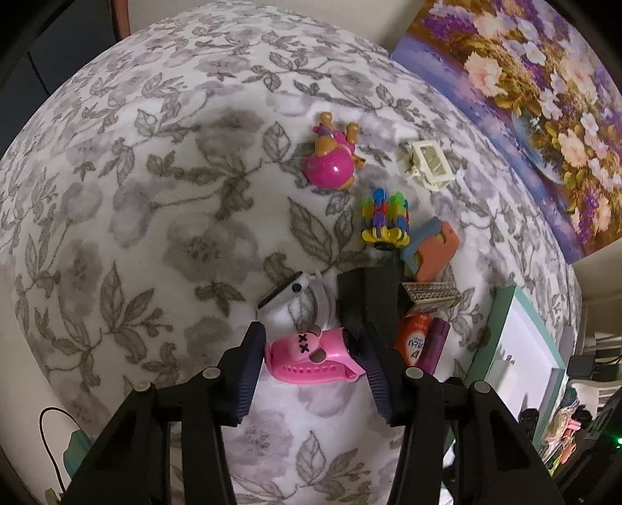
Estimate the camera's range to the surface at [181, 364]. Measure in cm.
I'd estimate 14 cm.
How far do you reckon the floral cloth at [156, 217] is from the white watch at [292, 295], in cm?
That's roughly 13 cm.
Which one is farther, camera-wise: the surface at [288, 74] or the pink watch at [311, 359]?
The more distant is the surface at [288, 74].
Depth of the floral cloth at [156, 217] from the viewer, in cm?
I'd estimate 16 cm.
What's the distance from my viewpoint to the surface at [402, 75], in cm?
Its depth is about 28 cm.
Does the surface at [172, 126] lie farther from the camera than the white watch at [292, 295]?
Yes.
